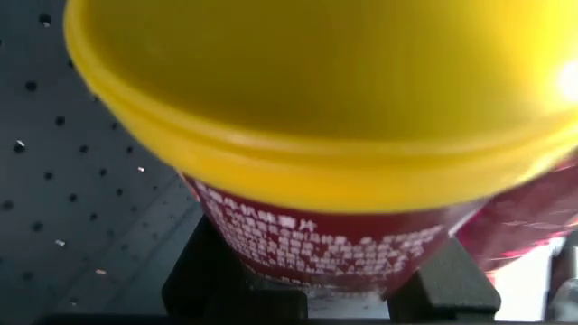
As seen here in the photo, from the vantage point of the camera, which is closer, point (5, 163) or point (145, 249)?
point (5, 163)

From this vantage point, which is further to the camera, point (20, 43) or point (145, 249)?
point (145, 249)

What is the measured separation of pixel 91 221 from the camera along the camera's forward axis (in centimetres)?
21.5

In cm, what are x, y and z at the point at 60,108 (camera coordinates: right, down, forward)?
(-13.1, -3.3, 16.7)

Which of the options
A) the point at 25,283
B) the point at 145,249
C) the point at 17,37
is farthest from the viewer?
the point at 145,249

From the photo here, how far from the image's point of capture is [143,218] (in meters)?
0.262

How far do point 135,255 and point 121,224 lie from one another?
0.139 ft

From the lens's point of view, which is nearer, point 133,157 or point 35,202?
point 35,202

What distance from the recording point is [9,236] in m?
0.169

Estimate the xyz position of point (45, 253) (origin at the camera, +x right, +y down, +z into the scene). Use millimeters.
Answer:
(-161, 58, 193)

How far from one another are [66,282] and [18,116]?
132 mm

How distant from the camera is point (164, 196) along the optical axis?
0.905 feet

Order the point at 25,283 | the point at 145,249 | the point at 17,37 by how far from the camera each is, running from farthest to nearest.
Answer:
the point at 145,249, the point at 25,283, the point at 17,37

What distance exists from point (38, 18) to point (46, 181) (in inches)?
3.61

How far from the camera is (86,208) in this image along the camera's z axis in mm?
207

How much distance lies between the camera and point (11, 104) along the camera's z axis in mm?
145

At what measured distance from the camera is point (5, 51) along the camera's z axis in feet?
0.446

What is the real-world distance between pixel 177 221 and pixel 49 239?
0.401 ft

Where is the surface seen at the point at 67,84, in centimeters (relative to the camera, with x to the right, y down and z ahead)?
(-12.5, -4.6, 16.5)

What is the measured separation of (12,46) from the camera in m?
0.137

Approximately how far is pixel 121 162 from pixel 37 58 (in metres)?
0.090

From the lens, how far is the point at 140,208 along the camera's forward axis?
0.833ft
